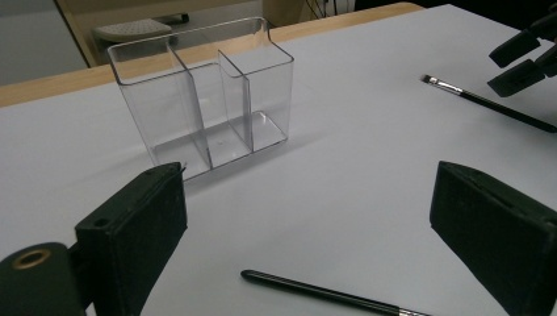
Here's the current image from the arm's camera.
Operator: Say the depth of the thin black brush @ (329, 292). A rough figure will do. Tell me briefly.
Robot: The distance between the lens and the thin black brush @ (329, 292) is 18 cm.
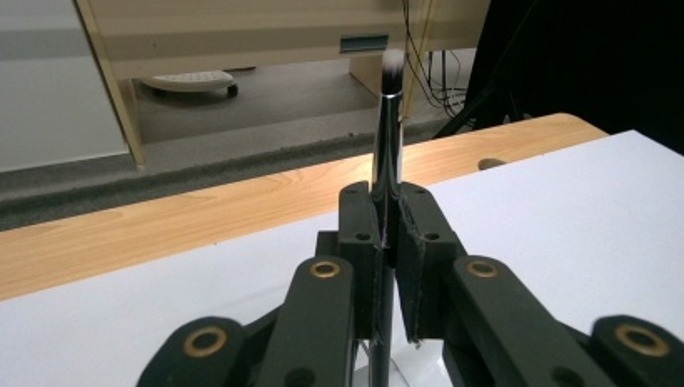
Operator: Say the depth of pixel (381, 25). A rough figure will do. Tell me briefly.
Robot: The distance between the lens and pixel (381, 25) is 140 cm.
